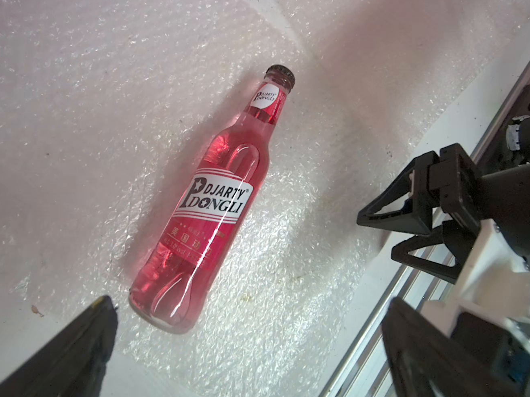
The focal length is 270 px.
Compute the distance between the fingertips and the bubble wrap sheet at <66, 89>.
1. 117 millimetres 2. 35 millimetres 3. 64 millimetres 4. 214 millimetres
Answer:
4.
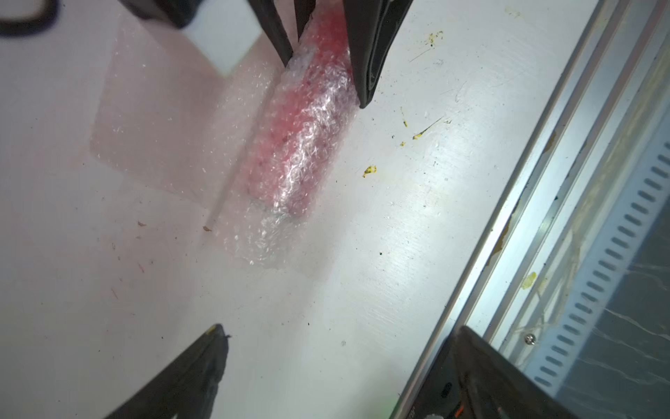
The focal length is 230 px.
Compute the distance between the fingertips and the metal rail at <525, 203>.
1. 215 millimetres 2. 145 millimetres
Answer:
1.
